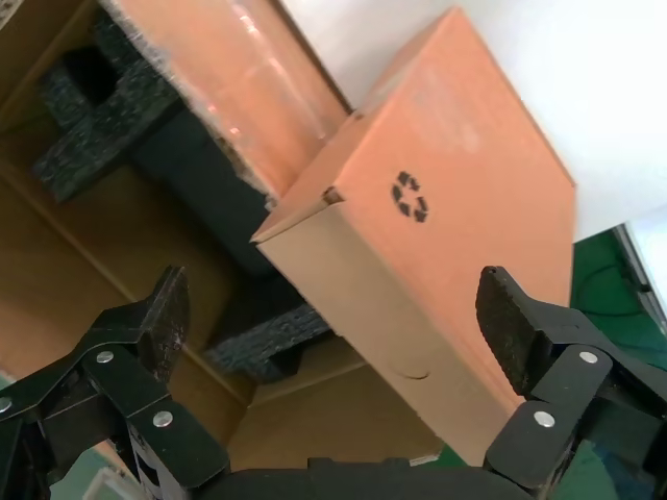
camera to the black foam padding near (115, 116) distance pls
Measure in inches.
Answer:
Around 13.9 in.
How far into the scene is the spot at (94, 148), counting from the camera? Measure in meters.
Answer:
Around 0.368 m.
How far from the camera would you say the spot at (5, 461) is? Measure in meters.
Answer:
Around 0.073 m.
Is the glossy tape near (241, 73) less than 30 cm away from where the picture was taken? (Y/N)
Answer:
Y.
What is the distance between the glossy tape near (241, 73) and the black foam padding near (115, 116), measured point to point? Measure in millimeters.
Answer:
Around 173 mm.
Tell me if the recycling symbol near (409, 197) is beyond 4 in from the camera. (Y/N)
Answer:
Y.
